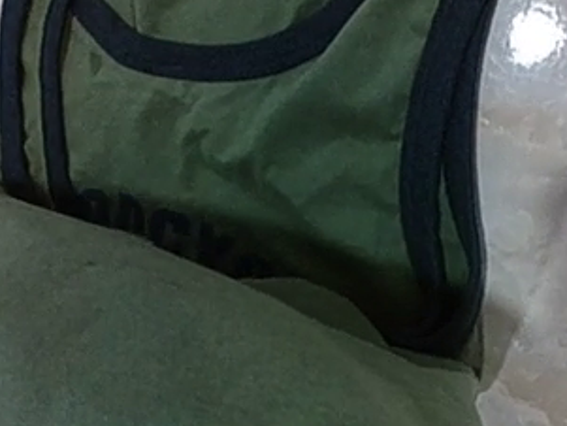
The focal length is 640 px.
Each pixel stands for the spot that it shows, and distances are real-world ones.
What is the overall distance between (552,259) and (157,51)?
0.649ft

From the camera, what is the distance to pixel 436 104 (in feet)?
0.786

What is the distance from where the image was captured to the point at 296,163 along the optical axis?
0.270 m

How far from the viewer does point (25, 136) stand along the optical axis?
13.18 inches

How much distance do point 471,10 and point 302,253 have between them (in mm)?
124

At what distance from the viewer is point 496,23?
233 millimetres

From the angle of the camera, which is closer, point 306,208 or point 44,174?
point 306,208

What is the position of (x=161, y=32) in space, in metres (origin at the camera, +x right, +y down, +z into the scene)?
(-0.059, -0.084, 0.293)

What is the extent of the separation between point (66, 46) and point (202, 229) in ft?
0.403

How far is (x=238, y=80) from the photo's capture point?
27.7cm

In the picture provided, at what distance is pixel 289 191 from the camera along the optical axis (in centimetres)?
27.4

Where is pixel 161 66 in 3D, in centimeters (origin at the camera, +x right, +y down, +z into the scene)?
(-5.8, -6.8, 29.3)

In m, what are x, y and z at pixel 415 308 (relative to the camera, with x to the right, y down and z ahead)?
(0.054, 0.039, 0.260)

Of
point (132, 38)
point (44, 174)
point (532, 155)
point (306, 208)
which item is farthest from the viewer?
point (44, 174)

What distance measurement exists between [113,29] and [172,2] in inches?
1.39

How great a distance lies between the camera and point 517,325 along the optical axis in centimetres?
24.6

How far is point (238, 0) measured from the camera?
0.899ft

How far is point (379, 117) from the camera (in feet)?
0.828

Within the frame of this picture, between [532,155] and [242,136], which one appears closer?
[532,155]

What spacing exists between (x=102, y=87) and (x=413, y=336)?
19.1 cm

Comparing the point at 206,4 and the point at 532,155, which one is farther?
the point at 206,4

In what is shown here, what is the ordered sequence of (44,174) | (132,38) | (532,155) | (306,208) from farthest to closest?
(44,174) > (132,38) > (306,208) > (532,155)

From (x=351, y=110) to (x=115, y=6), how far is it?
0.136 metres
